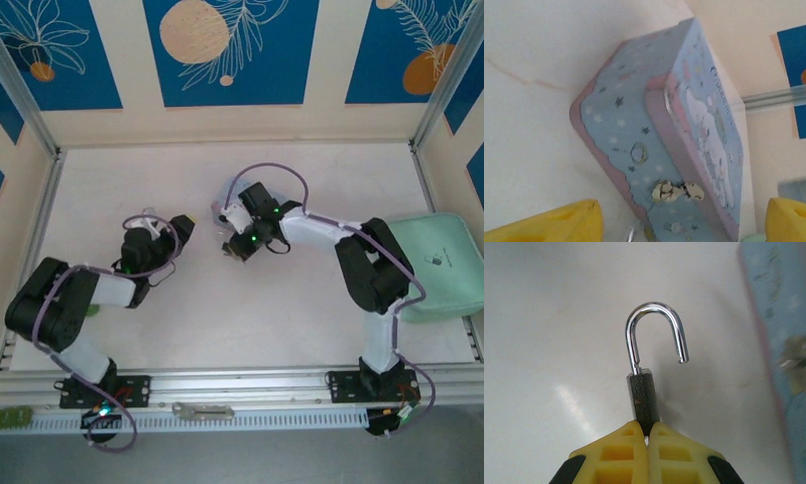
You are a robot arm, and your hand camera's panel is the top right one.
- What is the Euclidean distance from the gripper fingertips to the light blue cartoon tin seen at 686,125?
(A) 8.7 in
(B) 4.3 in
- (B) 4.3 in
